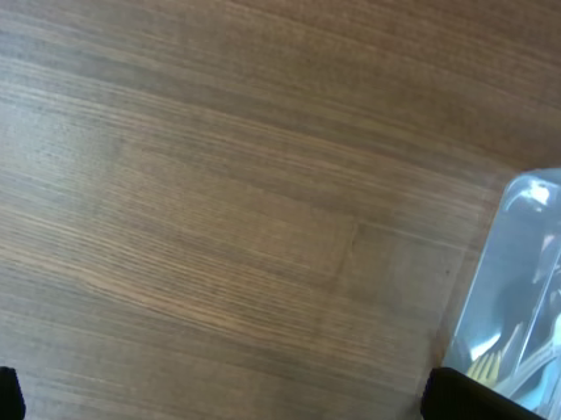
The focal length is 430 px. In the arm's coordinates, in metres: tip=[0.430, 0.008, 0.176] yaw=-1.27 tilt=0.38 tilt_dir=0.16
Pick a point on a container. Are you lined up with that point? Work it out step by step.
Container: at (551, 310)
Going straight down, the gripper lands at: (207, 265)
Gap right in the image ≈ 0.246 m
Gap up in the image ≈ -0.031 m
Image right, in the arm's axes = (cos(yaw), sin(yaw)) = (cos(-1.27), sin(-1.27)) = (0.296, -0.955)
Image up, in the arm's axes = (-sin(yaw), cos(yaw)) = (0.955, 0.296)
Move = gap right × image right + gap up × image up = 0.246 × (0.296, -0.955) + (-0.031) × (0.955, 0.296) = (0.043, -0.244) m
Target = tip + move = (0.430, 0.008) + (0.043, -0.244) = (0.473, -0.236) m
Distance to move = √(0.043² + (-0.244)²) = 0.248 m
Lined up (within 0.02 m)? 0.248 ≥ 0.02, so no
